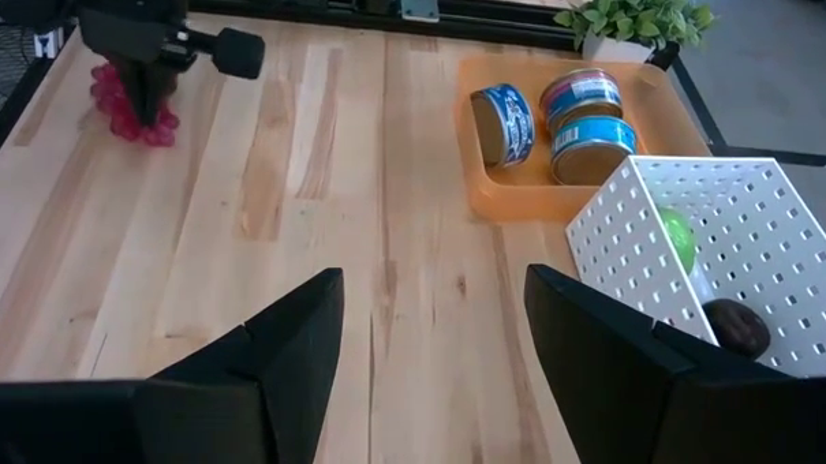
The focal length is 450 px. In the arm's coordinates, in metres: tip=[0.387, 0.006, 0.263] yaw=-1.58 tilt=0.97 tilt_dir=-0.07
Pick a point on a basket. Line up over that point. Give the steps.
Basket: at (706, 232)
Going straight down, the gripper lands at: (386, 446)
Error right in the image ≈ 0.317 m
Error up in the image ≈ 0.192 m
Image right, in the arm's axes = (cos(yaw), sin(yaw)) = (cos(-1.58), sin(-1.58)) = (-0.009, -1.000)
Image up, in the arm's axes = (-sin(yaw), cos(yaw)) = (1.000, -0.009)
Move = error right × image right + error up × image up = 0.317 × (-0.009, -1.000) + 0.192 × (1.000, -0.009) = (0.189, -0.319) m
Target = tip + move = (0.387, 0.006) + (0.189, -0.319) = (0.576, -0.313) m
Length of the move = √(0.189² + (-0.319)²) = 0.371 m
Already lined up (within 0.02 m)? 0.371 ≥ 0.02, so no
